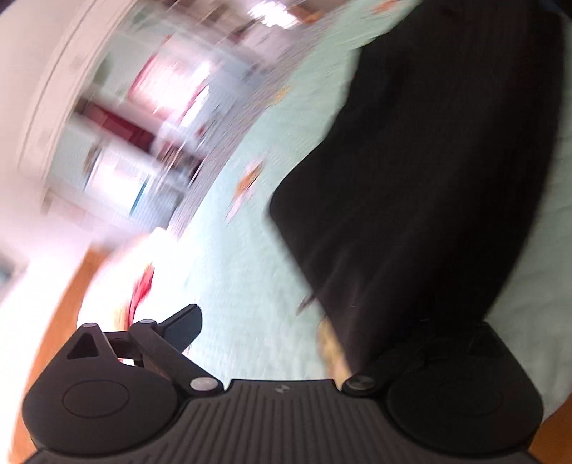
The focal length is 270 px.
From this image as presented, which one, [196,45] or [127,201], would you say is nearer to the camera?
[196,45]

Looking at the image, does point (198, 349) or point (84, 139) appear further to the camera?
point (84, 139)

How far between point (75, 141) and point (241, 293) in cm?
288.2

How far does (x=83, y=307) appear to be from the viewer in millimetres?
1036

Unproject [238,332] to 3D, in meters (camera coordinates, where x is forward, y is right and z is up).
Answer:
(0.288, -0.049, -0.103)

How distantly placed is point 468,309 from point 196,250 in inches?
25.01

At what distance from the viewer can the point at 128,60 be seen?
1742mm

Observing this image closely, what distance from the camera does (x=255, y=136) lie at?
28.60 inches

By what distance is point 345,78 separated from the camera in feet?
1.21

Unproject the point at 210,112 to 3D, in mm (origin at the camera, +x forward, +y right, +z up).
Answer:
(2211, -656, 1215)

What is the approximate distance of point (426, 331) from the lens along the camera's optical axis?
8.3cm

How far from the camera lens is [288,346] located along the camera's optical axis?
20.6 centimetres

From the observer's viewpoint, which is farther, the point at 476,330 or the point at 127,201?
the point at 127,201

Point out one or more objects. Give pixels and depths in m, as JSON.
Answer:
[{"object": "mint quilted bedspread", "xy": [243, 286], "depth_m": 0.330}]

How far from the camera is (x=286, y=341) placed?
0.21 m

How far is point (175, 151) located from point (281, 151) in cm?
228.6

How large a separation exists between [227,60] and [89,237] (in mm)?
2052

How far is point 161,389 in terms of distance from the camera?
55 millimetres
